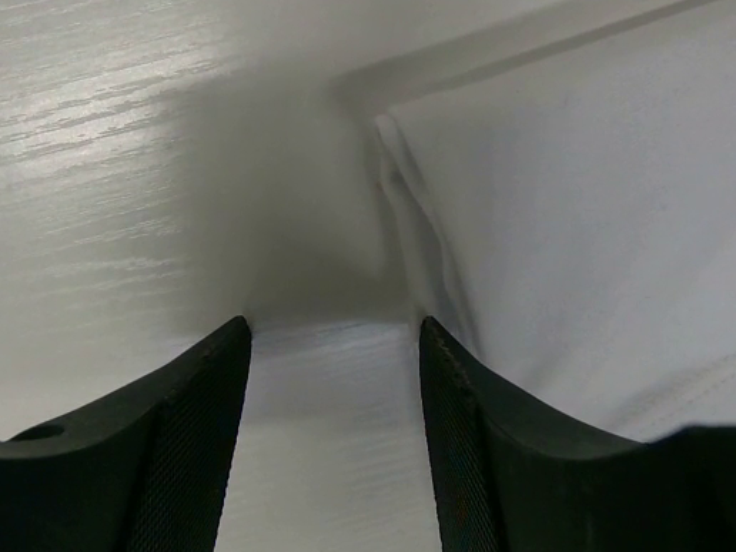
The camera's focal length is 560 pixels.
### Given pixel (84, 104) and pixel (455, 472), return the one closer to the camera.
pixel (455, 472)

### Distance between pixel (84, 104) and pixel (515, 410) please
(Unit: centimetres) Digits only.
11.1

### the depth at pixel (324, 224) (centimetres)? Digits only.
14.3

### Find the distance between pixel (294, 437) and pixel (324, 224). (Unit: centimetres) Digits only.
6.8

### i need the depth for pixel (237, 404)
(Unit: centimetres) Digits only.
12.8

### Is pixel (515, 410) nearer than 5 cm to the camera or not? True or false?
false

